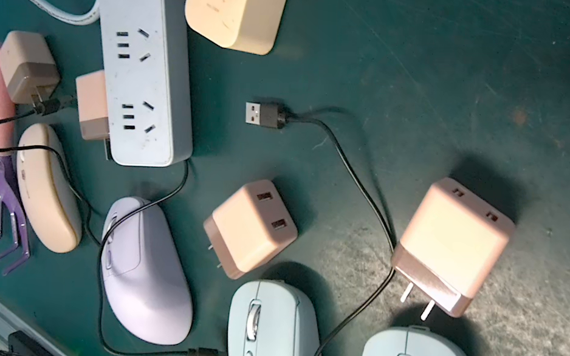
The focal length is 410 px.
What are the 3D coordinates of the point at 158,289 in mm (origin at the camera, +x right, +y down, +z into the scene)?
(-85, 74, 320)

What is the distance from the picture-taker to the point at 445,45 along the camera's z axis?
184 mm

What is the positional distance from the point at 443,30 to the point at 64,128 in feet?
1.18

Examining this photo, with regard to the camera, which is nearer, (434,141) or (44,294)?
(434,141)

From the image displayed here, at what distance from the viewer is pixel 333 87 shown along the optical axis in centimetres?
22.8

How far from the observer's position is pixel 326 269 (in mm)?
247

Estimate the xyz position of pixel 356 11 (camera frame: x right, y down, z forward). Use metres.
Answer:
(0.039, -0.083, 0.213)

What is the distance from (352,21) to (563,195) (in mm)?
133

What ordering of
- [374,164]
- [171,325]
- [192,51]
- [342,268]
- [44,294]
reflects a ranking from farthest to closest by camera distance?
[44,294]
[171,325]
[192,51]
[342,268]
[374,164]

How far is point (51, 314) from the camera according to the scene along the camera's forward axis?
49.2cm

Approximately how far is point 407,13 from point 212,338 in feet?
0.83

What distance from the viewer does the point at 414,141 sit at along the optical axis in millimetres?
200

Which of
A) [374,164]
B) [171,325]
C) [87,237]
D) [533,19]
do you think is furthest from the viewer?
[87,237]

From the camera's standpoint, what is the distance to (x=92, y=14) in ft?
1.17

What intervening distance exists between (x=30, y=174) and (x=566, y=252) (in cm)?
44.1

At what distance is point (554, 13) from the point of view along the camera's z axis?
15.1cm

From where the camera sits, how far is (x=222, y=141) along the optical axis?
29.1cm

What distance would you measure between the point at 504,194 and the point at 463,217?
2.9cm

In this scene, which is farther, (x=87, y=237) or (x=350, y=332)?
(x=87, y=237)

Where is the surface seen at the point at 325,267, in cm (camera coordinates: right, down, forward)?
(2.7, 5.0, 24.7)

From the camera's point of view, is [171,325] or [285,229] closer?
[285,229]

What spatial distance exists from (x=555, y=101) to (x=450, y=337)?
0.12 meters

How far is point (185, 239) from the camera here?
1.084 ft
